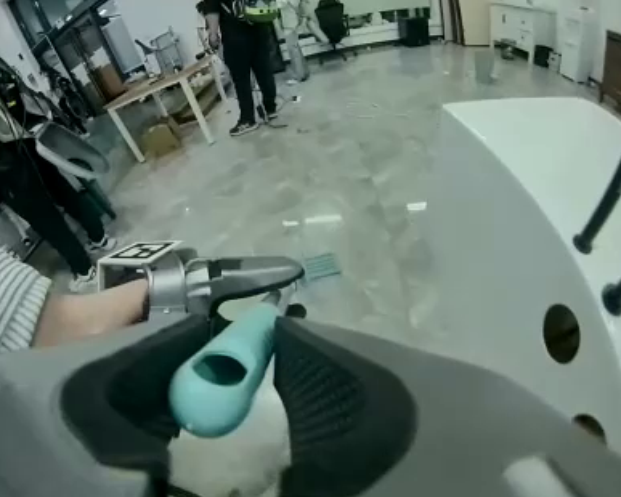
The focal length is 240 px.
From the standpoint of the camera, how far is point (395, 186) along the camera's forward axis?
130.9cm

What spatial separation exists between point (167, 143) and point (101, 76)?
14.515 ft

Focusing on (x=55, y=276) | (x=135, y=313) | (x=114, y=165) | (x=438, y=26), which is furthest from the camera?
(x=438, y=26)

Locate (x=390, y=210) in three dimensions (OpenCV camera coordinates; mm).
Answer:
(398, -174, 1210)

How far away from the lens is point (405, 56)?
9.592 feet

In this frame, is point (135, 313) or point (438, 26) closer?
point (135, 313)

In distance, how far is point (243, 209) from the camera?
54.06 inches

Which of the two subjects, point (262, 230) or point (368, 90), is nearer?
point (262, 230)

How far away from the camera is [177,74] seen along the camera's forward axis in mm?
1484

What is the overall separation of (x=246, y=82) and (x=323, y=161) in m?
1.08

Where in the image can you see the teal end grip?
(219,374)

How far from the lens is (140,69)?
3.41m

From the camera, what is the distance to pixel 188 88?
159.4 cm

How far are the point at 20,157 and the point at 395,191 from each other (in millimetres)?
1986

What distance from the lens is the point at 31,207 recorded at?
706mm

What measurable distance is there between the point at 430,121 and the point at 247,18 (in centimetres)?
162.8

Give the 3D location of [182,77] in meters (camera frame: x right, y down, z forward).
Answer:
(-1.012, -1.419, 1.490)

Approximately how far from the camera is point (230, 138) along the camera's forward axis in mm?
2010
